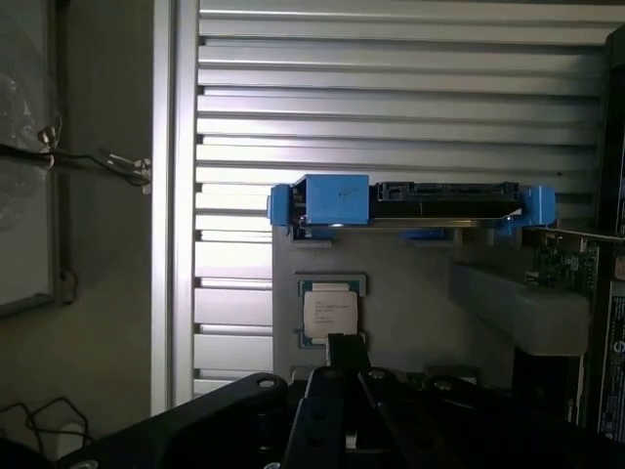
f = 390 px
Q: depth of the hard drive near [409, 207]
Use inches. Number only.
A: 6.4
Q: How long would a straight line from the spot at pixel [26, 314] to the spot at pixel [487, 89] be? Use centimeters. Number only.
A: 135.8
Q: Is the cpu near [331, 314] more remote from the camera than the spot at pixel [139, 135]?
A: nope
